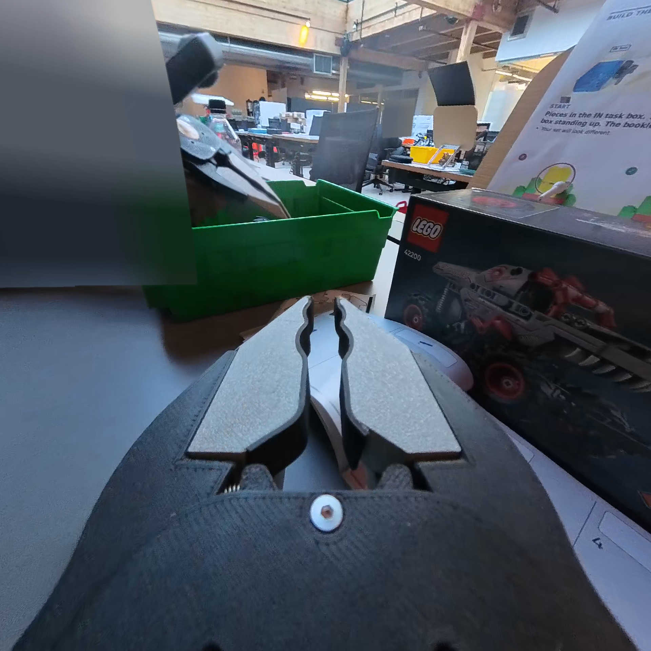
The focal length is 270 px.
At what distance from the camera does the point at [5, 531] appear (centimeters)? 14.4 centimetres.
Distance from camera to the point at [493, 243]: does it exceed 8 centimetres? Yes.
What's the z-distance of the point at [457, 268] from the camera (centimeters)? 19.9 centimetres.
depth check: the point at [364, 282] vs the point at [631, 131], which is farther The point at [364, 282].
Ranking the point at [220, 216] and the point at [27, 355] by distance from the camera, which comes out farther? The point at [220, 216].
